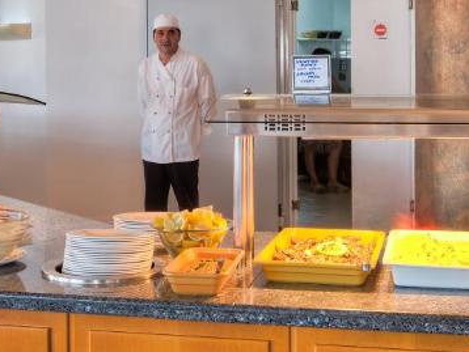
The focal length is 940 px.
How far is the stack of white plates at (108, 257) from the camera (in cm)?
258.0
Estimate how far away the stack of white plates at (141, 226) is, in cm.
296.9
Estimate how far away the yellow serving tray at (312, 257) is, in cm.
247.3
